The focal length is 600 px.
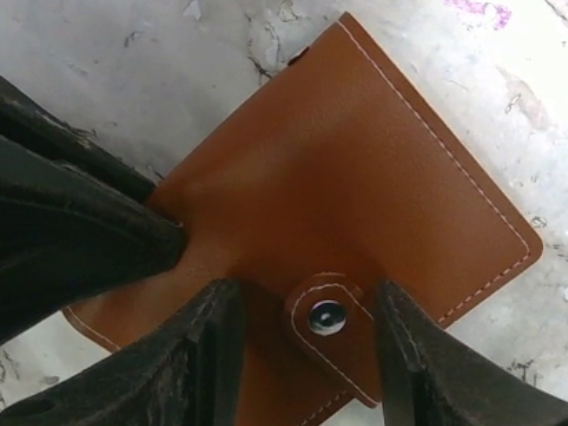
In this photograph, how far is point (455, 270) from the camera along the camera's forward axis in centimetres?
14.4

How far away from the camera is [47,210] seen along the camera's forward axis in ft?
0.369

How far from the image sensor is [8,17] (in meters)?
0.165

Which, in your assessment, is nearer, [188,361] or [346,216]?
[188,361]

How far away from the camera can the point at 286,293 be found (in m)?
0.150

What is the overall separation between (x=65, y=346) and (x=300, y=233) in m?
0.090

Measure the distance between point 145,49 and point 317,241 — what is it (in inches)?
2.70

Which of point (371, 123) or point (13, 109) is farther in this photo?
point (371, 123)

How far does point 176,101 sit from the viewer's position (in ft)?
0.535

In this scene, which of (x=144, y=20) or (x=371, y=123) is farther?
(x=144, y=20)

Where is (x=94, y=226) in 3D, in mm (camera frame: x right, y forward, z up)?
(-38, 124, -3)

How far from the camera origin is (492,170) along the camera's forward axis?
0.502 feet

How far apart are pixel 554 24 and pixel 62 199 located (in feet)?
0.390

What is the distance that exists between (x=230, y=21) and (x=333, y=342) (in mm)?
86

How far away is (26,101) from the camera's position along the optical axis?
12.1 cm

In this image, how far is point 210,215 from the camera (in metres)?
0.149

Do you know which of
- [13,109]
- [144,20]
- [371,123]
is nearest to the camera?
[13,109]

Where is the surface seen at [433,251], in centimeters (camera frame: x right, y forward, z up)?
(3.6, 14.4, -0.9)

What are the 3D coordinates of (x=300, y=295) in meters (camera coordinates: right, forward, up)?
(0.004, 0.147, -0.020)

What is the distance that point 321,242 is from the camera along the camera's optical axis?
0.146 metres

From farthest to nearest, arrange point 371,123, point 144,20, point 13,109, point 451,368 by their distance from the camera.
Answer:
1. point 144,20
2. point 371,123
3. point 13,109
4. point 451,368

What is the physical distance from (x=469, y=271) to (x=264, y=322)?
53 mm
